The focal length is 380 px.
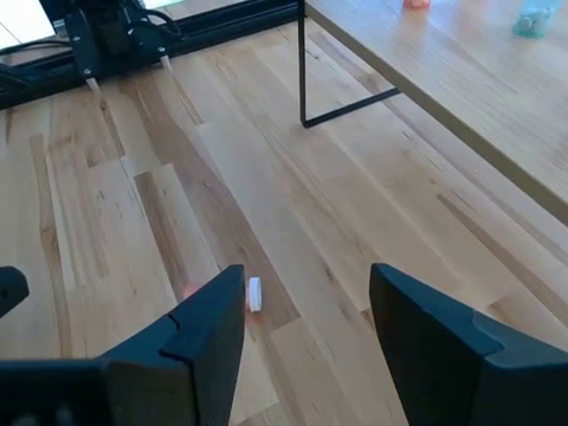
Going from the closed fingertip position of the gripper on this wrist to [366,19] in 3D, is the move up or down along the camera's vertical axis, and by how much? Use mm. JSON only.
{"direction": "up", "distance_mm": 179}

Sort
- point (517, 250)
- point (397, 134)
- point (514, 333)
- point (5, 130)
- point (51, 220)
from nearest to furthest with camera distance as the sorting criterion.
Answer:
point (514, 333) < point (517, 250) < point (51, 220) < point (397, 134) < point (5, 130)

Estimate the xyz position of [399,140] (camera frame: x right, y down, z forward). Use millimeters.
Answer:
(130, -82, 435)

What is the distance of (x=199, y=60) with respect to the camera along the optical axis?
561 mm

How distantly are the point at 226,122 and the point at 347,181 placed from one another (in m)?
0.17

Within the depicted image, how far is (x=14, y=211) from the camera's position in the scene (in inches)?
15.62

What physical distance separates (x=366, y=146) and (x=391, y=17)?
5.71 inches

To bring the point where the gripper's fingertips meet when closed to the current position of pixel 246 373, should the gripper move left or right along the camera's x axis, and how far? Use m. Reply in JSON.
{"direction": "left", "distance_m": 0.037}

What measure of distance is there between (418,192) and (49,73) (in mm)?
512

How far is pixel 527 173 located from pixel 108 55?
0.54 m

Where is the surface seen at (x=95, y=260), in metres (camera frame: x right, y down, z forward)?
(-0.177, 0.045, 0.355)

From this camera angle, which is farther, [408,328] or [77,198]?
[77,198]

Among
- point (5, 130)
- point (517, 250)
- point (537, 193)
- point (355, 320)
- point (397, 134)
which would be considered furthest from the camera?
point (5, 130)

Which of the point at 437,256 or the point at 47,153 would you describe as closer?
the point at 437,256

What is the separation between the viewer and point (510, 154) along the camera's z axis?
0.700 feet

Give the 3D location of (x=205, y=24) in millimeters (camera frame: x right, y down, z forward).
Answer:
(-125, -300, 604)

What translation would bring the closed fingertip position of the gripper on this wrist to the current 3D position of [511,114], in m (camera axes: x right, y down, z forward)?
(0.130, -0.079, 0.125)

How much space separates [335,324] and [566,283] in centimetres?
19.6

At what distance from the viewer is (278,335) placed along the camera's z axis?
302 mm

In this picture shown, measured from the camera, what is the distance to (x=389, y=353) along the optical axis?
9.2 centimetres

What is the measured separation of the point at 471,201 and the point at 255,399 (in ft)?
0.89

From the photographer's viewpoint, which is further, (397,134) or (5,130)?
(5,130)

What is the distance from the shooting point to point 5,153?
455 millimetres

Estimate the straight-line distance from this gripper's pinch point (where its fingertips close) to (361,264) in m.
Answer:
0.24

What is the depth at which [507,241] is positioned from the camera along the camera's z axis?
0.35 meters

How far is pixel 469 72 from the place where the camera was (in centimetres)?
26.2

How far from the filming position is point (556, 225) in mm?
354
